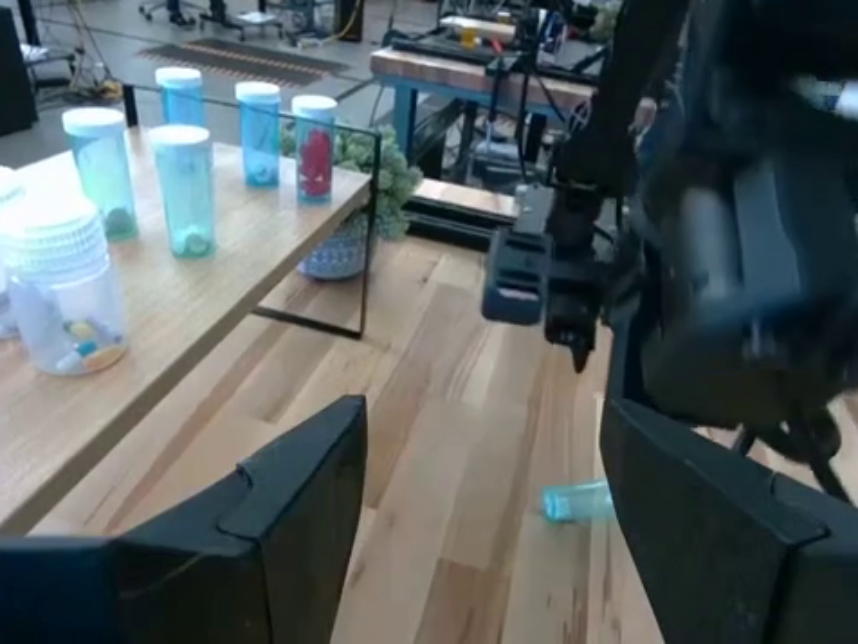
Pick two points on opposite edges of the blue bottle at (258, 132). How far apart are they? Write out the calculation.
Actual size ≈ 6.5 cm
Opposite edges: (258, 82), (258, 186)
Apparent size = 186 - 82 = 104 px
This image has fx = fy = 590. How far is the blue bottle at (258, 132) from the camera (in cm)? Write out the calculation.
Distance = focal length * actual size / apparent size = 590 * 6.5 / 104 = 36.9 cm
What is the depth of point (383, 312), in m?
0.546
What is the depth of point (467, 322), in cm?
54.9
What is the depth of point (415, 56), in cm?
167.2
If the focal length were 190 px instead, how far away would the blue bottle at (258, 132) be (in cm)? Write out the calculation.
Distance = focal length * actual size / apparent size = 190 * 6.5 / 104 = 11.9 cm
